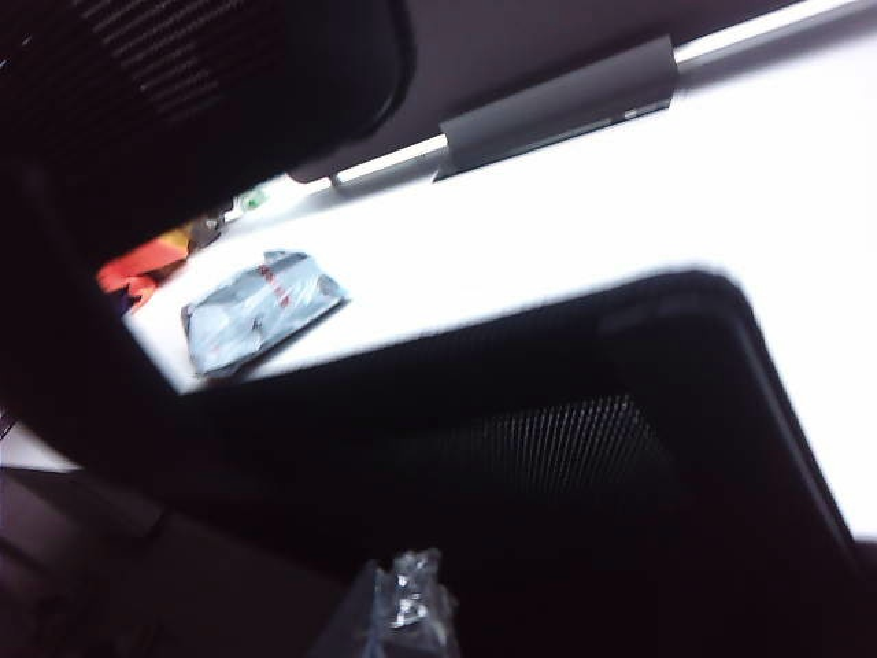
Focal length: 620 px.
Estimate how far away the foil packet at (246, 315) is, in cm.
83.9
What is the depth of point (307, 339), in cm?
80.2
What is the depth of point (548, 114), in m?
0.94
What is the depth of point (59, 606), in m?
2.19
